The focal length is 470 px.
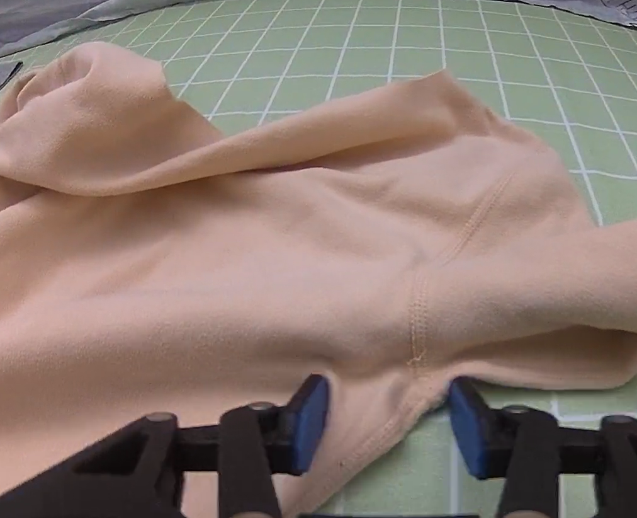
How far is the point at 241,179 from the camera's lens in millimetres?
198

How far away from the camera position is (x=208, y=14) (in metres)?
0.426

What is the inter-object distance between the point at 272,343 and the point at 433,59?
0.257 m

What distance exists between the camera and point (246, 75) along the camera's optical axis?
0.325 metres

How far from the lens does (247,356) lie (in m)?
0.147

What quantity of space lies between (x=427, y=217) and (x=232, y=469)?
132mm

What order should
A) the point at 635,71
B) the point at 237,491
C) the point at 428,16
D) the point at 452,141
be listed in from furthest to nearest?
the point at 428,16
the point at 635,71
the point at 452,141
the point at 237,491

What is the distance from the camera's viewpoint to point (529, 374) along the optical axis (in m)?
0.140

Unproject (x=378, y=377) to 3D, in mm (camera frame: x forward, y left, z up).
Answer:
(147, -19, -38)

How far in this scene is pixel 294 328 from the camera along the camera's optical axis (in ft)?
0.474

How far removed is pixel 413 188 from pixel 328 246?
0.136 ft

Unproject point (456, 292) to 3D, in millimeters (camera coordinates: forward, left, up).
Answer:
(141, -42, -10)

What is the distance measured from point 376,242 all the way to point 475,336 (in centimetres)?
5.2

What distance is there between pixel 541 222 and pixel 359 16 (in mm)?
289

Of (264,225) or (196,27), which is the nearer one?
(264,225)

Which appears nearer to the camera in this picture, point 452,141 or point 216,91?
point 452,141

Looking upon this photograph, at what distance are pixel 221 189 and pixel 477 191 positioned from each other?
106 millimetres

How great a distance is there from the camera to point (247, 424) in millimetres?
88

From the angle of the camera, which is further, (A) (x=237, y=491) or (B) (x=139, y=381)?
(B) (x=139, y=381)

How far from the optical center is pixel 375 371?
0.484 ft

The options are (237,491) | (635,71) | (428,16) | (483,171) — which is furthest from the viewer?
(428,16)

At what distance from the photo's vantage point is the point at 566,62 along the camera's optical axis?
0.303 m

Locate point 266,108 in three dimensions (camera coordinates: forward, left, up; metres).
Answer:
(0.292, 0.035, 0.095)
